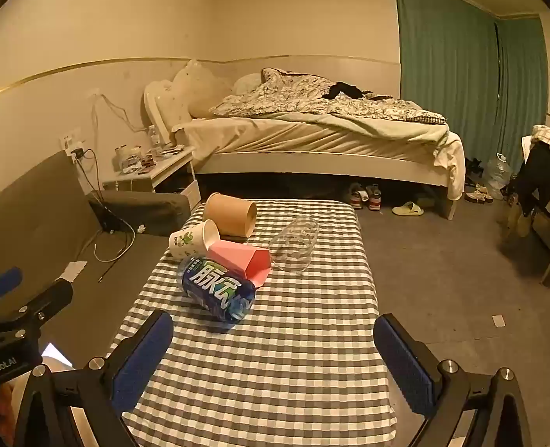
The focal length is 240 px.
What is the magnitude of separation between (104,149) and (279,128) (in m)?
1.033

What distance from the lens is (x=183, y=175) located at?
1.462 m

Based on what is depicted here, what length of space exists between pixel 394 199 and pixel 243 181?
3.752 feet

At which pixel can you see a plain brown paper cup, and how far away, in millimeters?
(232, 214), 451 millimeters

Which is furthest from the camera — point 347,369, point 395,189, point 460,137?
point 460,137

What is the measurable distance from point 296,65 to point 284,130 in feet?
5.196

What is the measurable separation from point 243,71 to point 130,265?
2.587m

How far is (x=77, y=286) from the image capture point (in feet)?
2.094

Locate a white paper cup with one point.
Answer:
(192, 240)

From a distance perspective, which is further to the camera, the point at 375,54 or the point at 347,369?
the point at 375,54

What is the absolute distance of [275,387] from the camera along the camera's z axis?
0.771ft

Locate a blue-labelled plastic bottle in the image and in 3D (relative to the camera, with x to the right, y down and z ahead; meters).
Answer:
(218,289), at (-0.073, 0.084, 0.295)

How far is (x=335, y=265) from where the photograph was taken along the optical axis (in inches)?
15.98

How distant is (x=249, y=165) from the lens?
4.889 ft

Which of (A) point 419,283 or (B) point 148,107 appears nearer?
(A) point 419,283

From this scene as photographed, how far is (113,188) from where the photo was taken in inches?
42.82

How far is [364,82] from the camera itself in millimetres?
2276

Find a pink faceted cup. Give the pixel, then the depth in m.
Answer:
(244,261), 0.344 m

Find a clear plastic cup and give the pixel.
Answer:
(294, 249)

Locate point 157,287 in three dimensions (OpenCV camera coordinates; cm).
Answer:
(-20.6, 10.9, 37.7)

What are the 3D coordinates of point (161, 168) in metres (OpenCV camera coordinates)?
(-0.569, -0.286, 1.101)

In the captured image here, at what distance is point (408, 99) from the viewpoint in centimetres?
226.5
